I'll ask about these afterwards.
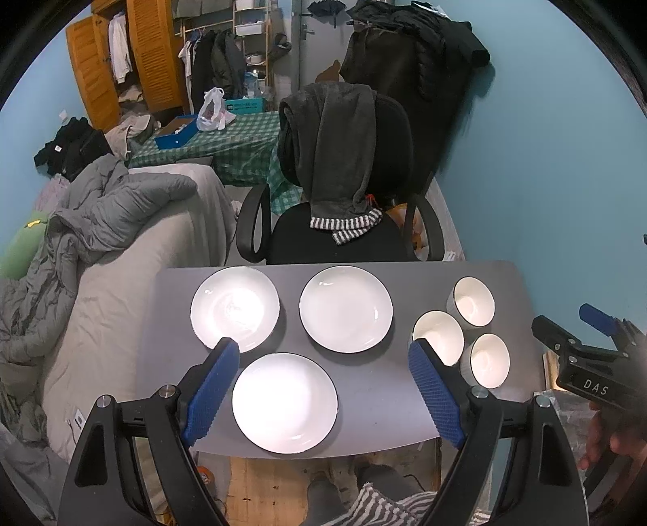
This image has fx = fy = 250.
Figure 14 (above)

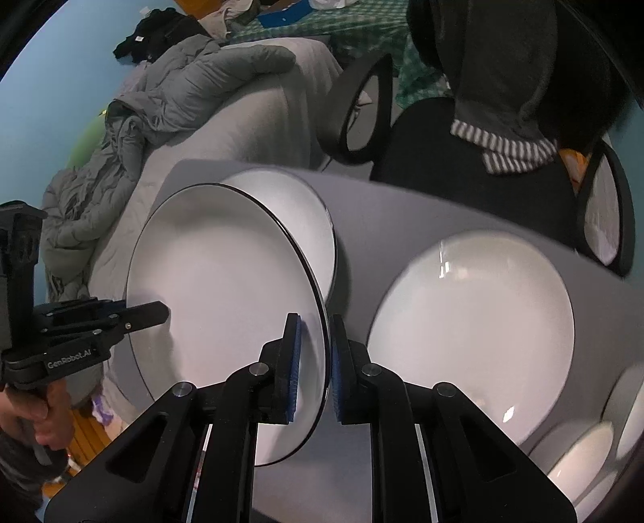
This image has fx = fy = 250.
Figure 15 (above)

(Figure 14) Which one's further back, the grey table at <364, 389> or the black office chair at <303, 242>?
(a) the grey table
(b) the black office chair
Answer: b
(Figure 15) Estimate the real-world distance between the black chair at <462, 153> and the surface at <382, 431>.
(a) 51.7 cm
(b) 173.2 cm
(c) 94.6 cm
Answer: a
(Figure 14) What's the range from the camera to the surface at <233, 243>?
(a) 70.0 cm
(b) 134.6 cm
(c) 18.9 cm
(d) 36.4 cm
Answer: b
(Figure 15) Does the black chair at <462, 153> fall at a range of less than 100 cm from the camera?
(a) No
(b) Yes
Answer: b
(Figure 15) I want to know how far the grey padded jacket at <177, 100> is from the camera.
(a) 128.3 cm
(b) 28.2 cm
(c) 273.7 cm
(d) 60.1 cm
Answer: d
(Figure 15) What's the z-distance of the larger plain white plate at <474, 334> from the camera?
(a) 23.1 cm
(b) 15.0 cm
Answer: b
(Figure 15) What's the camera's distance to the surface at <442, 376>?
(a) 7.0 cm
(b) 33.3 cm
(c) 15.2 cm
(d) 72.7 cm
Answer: c
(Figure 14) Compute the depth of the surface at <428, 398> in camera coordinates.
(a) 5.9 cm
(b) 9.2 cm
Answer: b
